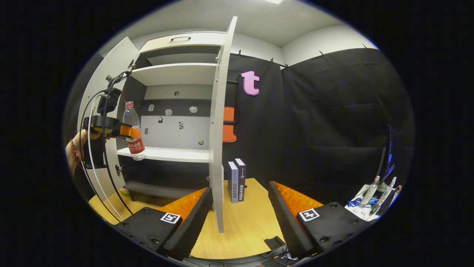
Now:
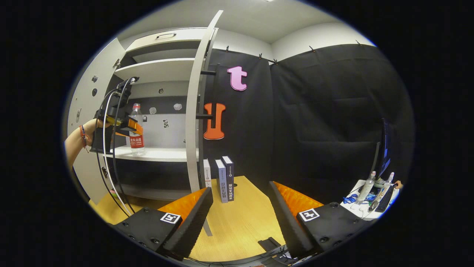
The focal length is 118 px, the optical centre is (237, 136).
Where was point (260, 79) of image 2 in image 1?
[272, 84]
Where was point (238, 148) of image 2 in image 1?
[250, 151]
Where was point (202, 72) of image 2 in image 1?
[227, 82]
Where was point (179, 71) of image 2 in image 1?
[194, 75]
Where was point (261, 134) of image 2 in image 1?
[272, 137]
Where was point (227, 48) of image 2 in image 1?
[239, 52]
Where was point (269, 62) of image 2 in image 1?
[281, 67]
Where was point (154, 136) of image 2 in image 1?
[170, 137]
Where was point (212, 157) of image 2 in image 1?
[226, 159]
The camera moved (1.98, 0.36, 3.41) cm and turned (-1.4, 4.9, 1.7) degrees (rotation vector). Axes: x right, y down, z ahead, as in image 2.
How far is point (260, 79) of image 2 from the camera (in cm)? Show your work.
In image 1: (272, 84)
Lens distortion: too large to triangulate
Estimated depth ≈ 105.0 cm
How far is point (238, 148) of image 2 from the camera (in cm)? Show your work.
In image 1: (250, 151)
Lens distortion: small
With the camera's turn undone = (250, 151) rotated by (1.4, -4.9, -1.7) degrees = (240, 148)
Shift in x = 240 − 238 = 2 px, too small to triangulate
Estimated depth ≈ 103.6 cm
